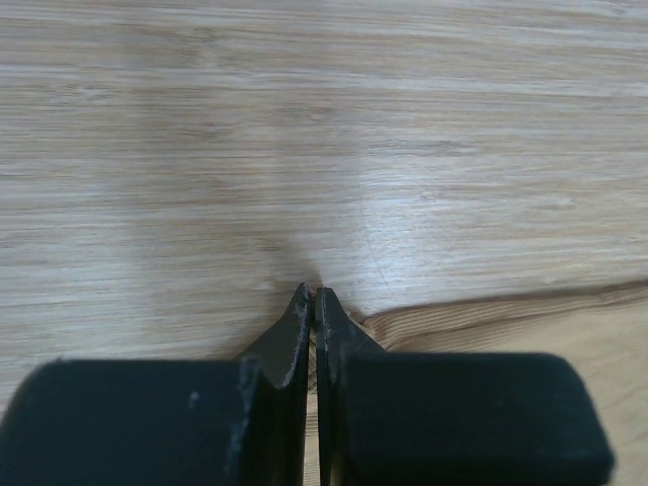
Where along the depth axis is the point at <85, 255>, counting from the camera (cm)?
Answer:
13.4
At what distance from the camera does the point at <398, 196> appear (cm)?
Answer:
14.9
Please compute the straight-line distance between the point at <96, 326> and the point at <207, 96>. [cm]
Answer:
9.0
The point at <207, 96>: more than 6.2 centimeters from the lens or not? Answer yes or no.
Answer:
Yes.
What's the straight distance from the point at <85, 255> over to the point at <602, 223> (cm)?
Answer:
20.5
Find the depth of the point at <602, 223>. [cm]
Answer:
17.0
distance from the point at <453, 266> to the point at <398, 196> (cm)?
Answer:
3.9
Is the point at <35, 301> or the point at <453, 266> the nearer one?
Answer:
point at <35, 301>
